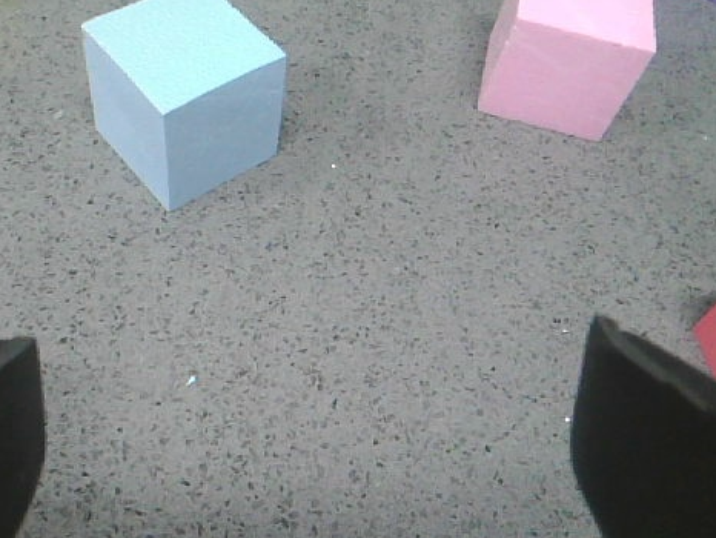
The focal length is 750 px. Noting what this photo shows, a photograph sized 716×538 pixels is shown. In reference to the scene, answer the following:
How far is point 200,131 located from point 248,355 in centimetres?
8.9

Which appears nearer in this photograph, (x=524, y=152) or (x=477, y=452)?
(x=477, y=452)

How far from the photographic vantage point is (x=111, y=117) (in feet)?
1.016

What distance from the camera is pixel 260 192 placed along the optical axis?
33.1cm

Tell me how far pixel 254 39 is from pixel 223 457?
161 millimetres

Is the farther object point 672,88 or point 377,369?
point 672,88

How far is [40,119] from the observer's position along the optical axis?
33.3cm

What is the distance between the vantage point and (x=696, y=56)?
43.3cm

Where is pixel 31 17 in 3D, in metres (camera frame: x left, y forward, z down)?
(0.166, 0.367, -0.127)

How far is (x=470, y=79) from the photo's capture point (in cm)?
39.4

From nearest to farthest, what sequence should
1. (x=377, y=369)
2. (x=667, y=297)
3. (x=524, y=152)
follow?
(x=377, y=369) < (x=667, y=297) < (x=524, y=152)

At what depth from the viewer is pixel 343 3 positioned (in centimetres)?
41.2

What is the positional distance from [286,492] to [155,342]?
0.242ft

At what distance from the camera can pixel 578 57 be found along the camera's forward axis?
343mm

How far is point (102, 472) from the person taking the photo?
256 millimetres

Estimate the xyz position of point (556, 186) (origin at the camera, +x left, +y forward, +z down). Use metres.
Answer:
(-0.094, 0.361, -0.039)

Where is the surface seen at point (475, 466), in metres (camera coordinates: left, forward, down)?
(-0.042, 0.280, 0.070)

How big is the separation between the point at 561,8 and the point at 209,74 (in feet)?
0.543

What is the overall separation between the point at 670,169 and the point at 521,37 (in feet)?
0.342

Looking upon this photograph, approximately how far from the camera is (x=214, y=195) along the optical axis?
1.071 ft

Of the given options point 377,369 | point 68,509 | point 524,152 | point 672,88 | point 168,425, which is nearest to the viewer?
point 68,509

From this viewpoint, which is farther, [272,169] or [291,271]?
[272,169]

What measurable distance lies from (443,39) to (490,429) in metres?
0.219
